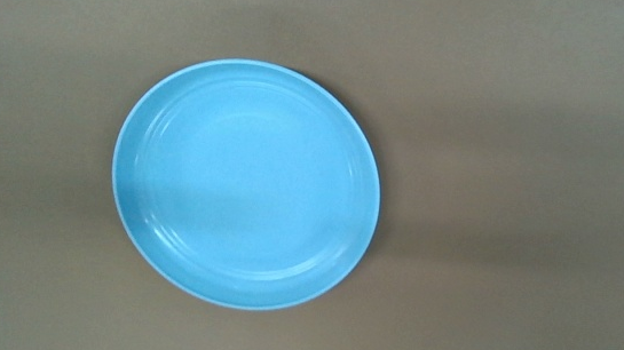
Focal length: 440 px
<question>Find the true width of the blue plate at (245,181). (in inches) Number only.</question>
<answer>7.8</answer>
